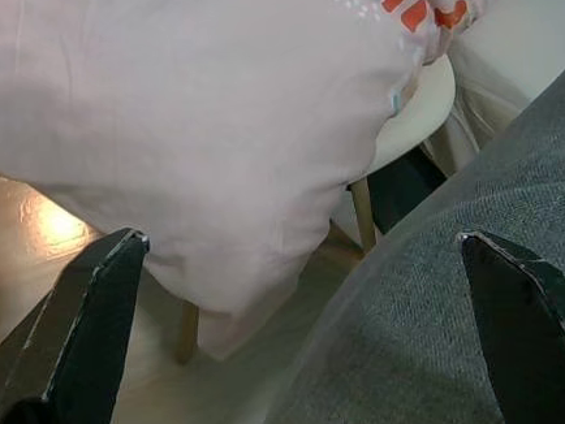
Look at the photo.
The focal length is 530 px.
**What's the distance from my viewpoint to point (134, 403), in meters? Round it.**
0.83

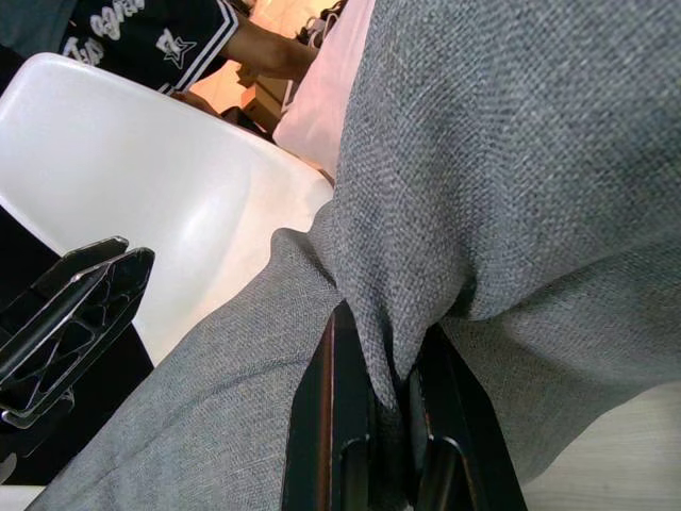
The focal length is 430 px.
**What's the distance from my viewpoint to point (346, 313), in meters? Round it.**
0.09

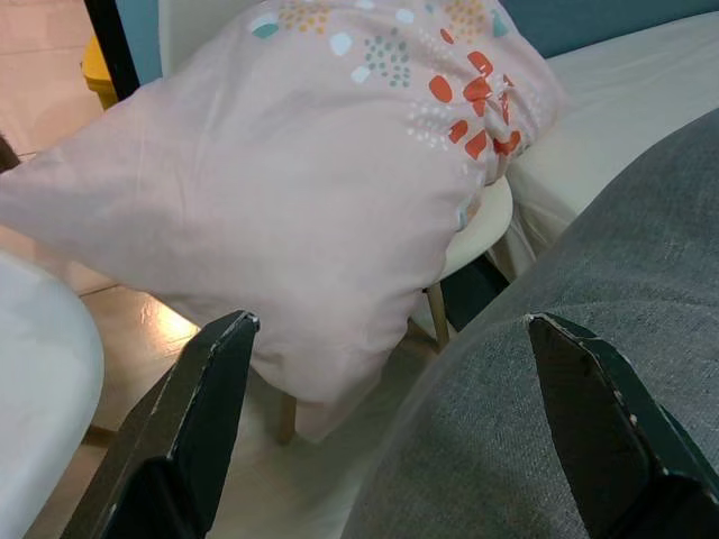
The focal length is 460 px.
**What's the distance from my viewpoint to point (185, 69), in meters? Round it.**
0.42

